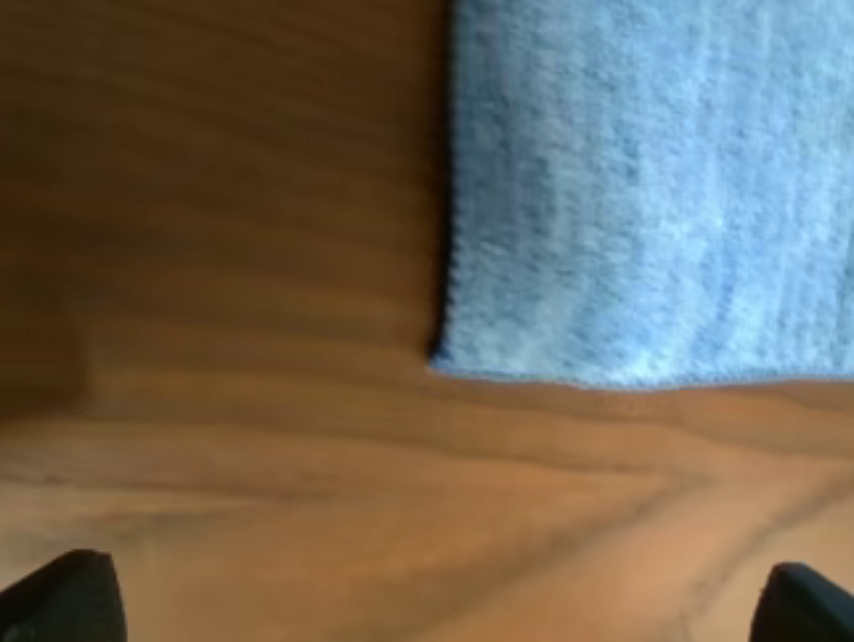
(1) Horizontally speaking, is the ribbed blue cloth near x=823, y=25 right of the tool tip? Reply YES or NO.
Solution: YES.
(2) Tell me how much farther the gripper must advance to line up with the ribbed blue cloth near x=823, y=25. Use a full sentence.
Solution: Moving straight along its axis, the tool tip reaches the level of the ribbed blue cloth near x=823, y=25 after 12.0 cm.
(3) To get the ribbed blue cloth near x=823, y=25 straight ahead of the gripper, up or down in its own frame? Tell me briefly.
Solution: It's up.
